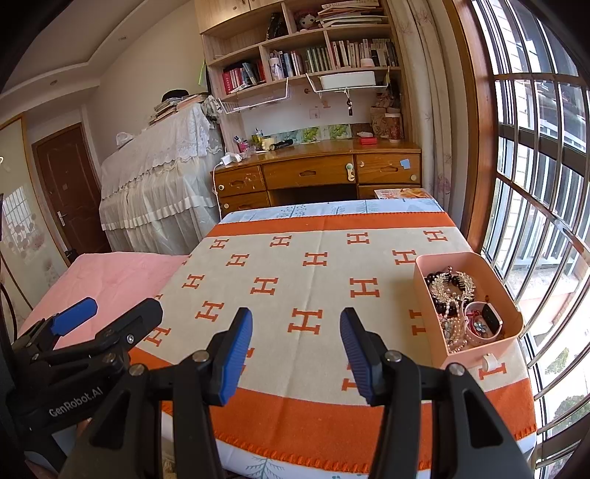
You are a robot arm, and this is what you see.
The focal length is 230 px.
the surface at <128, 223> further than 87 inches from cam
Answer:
no
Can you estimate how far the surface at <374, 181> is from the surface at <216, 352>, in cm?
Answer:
I'd say 112.5 centimetres.
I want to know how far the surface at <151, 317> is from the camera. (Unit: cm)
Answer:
11.6 centimetres from the camera.
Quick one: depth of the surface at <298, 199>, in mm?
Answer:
About 1275 millimetres.
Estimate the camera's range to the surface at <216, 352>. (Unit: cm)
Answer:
8.2 centimetres or so.
